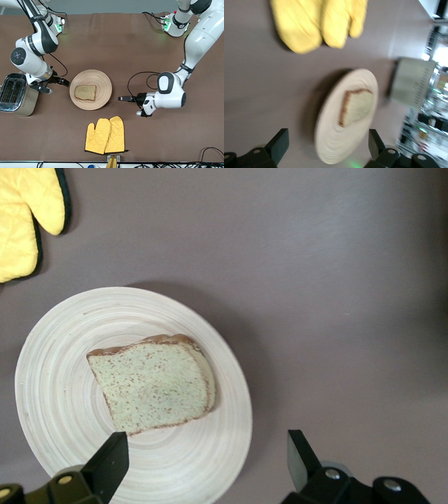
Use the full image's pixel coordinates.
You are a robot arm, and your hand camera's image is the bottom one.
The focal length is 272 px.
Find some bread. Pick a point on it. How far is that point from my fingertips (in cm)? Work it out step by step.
Where the fingertips would meet: pixel (207, 435), depth ≈ 16.4 cm
Bread: pixel (154, 385), depth ≈ 32.0 cm
Forward = object depth - fingertip depth = 32.0 - 16.4 = 15.6 cm
Right of the fingertips ≈ -7.3 cm
Down from the fingertips ≈ -0.3 cm
Straight-line distance = √(forward² + right² + down²) = √(15.6² + (-7.3)² + (-0.3)²) = 17.2 cm
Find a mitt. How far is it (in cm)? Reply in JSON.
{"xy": [25, 216], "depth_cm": 32.7}
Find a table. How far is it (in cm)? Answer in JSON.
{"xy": [337, 273], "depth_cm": 29.9}
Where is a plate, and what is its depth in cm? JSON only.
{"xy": [63, 405], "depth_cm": 35.5}
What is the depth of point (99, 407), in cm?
35.7
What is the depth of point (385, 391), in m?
0.31
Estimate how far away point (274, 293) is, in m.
0.31
